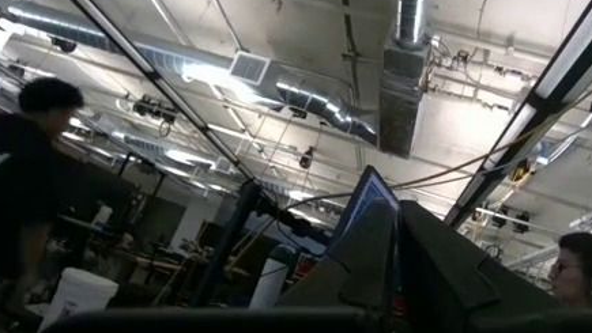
Between the spot at (462, 86) and the spot at (349, 170), the one closer to the camera is the spot at (462, 86).
The distance from the camera to the spot at (217, 277) is 135 centimeters.
The depth at the spot at (144, 195) is 530 centimeters.
In this image, the depth of the spot at (421, 162) is roughly 446 centimeters.
The spot at (87, 49) appears at a camera distance of 476 centimeters.
The distance from the camera to the spot at (22, 60) comes out to 526 centimeters.
